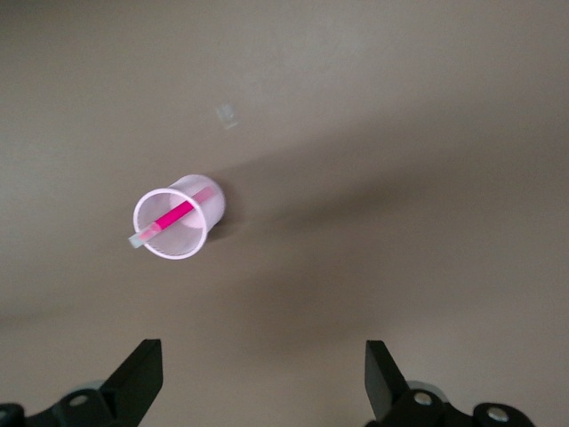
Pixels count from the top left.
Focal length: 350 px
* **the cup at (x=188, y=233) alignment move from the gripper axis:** 130 mm left and 11 mm up
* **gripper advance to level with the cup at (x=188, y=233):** 328 mm
